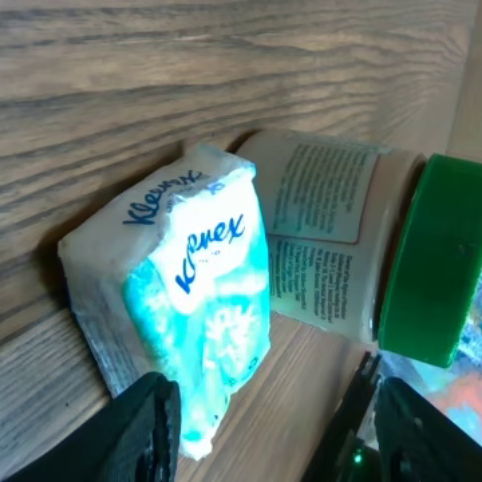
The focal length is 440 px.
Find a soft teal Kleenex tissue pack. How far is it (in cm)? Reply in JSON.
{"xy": [164, 259], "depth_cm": 9.0}
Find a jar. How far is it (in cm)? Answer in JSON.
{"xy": [378, 214], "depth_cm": 12.1}
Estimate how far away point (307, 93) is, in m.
0.19
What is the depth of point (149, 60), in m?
0.11
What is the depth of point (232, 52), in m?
0.14
